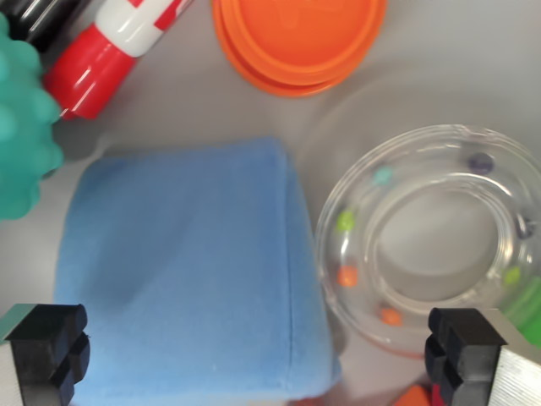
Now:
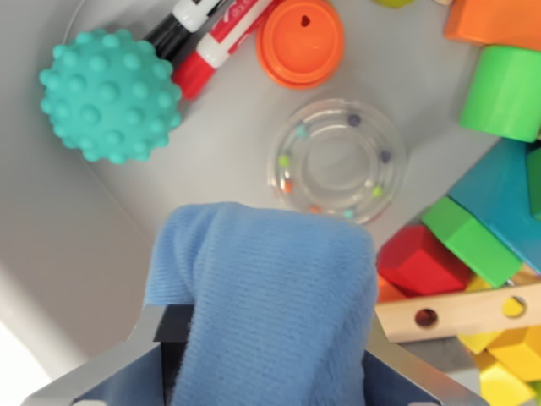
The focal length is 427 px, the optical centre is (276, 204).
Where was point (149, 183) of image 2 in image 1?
[28, 269]
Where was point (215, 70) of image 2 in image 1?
[134, 61]
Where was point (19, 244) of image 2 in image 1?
out of view
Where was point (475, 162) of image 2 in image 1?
out of view
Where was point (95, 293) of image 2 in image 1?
out of view
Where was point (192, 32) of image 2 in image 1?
out of view
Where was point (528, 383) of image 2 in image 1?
out of view
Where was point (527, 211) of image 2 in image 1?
out of view
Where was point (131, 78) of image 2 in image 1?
out of view
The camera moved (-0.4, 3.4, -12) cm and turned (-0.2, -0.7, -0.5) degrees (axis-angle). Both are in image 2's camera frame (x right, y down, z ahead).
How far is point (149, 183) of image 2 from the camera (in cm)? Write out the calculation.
Same point in image 1: (28, 269)
Lens distortion: small
Corrected for the turn = (28, 269) rotated by (0.2, 0.7, 0.5) degrees = (35, 265)
Parallax in x = 35 - 149 = -114 px
Pixels from centre = 35 - 276 = -241 px
Depth = (focal length * move right - pixels from centre * move ahead) / parallax = (427 * (-0.4) - (-241) * (-12)) / (-114) = (-170.8 - 2892) / (-114) = -3062.8 / (-114) = 26.9 cm
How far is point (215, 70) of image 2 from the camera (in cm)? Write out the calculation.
Same point in image 1: (134, 61)
Lens distortion: small
Corrected for the turn = (134, 61) rotated by (0.2, 0.7, 0.5) degrees = (141, 59)
Parallax in x = 141 - 215 = -74 px
Pixels from centre = 141 - 276 = -135 px
Depth = (focal length * move right - pixels from centre * move ahead) / parallax = (427 * (-0.4) - (-135) * (-12)) / (-74) = (-170.8 - 1620) / (-74) = -1790.8 / (-74) = 24.2 cm
